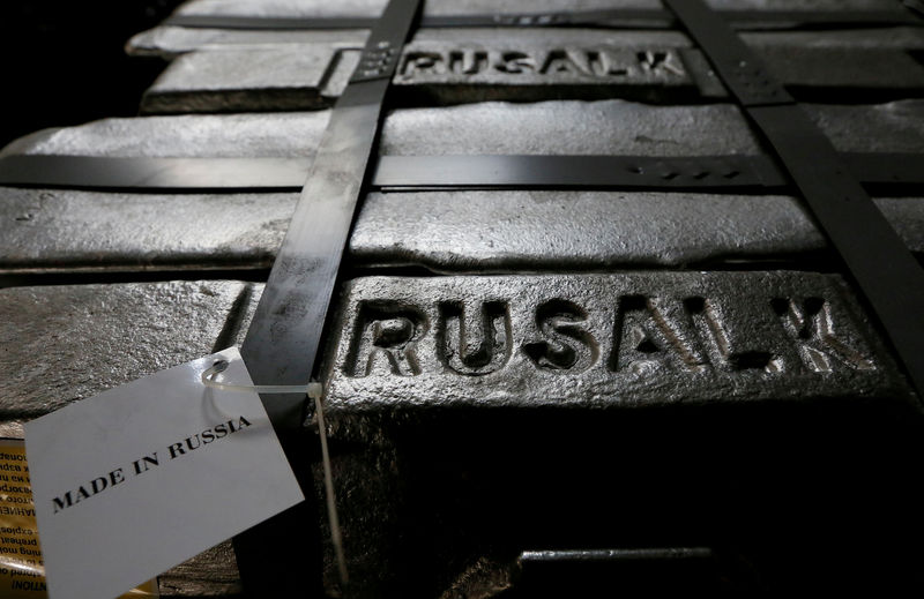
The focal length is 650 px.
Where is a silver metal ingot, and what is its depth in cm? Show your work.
Pixel: (604, 341)
Edge pixels: (336, 345), (877, 341)
Size in the image = sqrt((877 - 336)**2 + (345 - 341)**2) = 541 px
Physical size ~ 25.0 cm
Depth = focal length * physical size / size in the image = 650 * 25.0 / 541 = 30.0 cm
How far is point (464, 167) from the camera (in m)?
0.403
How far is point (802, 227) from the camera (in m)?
0.357
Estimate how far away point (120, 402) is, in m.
0.253
